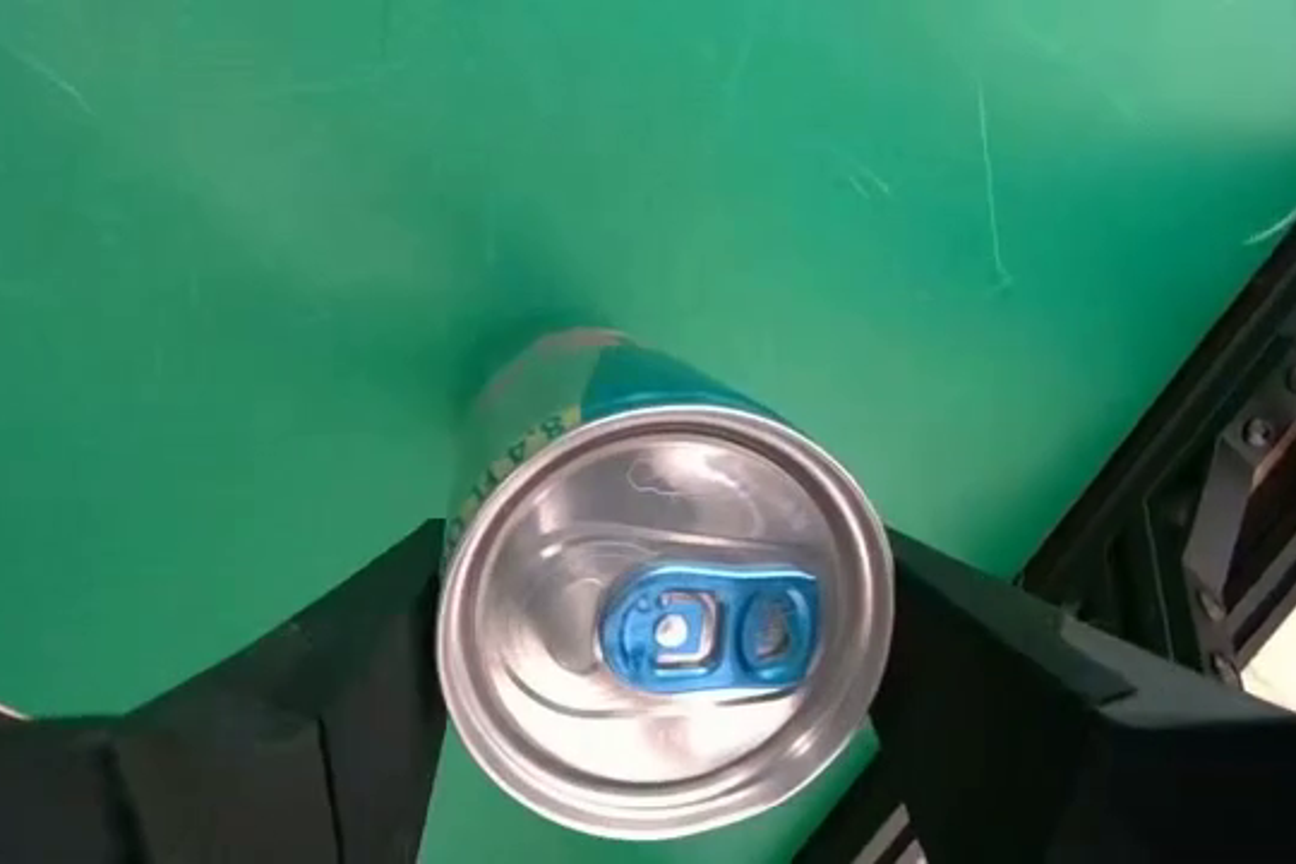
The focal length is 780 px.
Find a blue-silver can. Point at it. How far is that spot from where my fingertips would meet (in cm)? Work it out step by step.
Where the fingertips would meet: at (670, 557), depth ≈ 10.9 cm
Blue-silver can: at (661, 637), depth ≈ 8.8 cm
Ahead = object depth - fingertip depth = 8.8 - 10.9 = -2.1 cm
Right of the fingertips ≈ -0.3 cm
Down from the fingertips ≈ 0.5 cm
Straight-line distance = √(ahead² + right² + down²) = √((-2.1)² + (-0.3)² + 0.5²) = 2.2 cm
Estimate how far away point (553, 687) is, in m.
0.089
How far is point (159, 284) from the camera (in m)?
0.198
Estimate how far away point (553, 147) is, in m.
0.203
